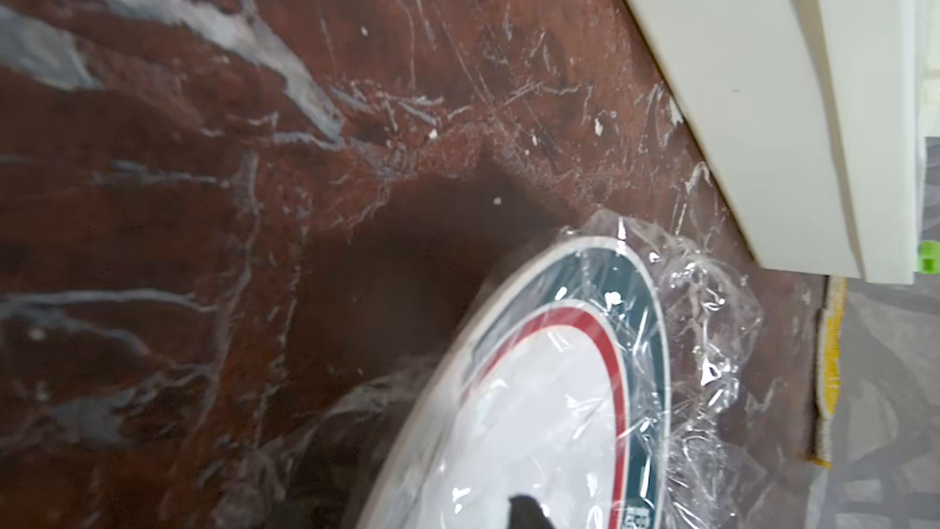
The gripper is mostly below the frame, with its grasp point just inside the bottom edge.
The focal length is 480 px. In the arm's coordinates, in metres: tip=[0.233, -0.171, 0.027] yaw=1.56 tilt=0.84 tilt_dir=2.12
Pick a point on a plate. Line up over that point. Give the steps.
Plate: pixel (541, 415)
Spot straight below the gripper: (349, 484)
Offset right in the picture ≈ 0.062 m
Offset up in the picture ≈ 0.002 m
Picture right, in the arm's axes = (cos(yaw), sin(yaw)) = (cos(1.56), sin(1.56)) = (0.011, 1.000)
Picture up, in the arm's axes = (-sin(yaw), cos(yaw)) = (-1.000, 0.011)
Move = offset right * picture right + offset up * picture up = 0.062 * (0.011, 1.000) + 0.002 * (-1.000, 0.011) = (-0.001, 0.062) m
Goal = tip + move = (0.233, -0.171) + (-0.001, 0.062) = (0.232, -0.109) m
Length of the move = sqrt((-0.001)^2 + 0.062^2) = 0.062 m
Lined up before the move (within 0.02 m)? 0.062 >= 0.02, so no
